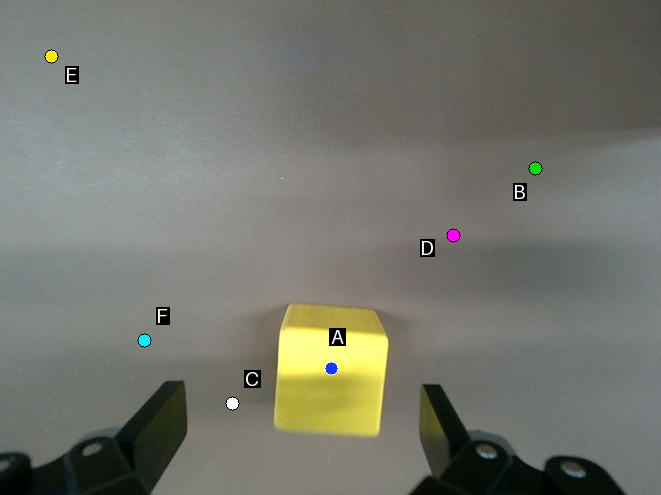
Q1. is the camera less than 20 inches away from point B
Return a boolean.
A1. true

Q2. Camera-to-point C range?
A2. 9.2 inches

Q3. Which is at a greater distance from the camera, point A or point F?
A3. point F

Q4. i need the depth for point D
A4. 8.9 inches

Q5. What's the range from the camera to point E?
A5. 8.2 inches

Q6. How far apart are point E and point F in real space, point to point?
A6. 6.3 inches

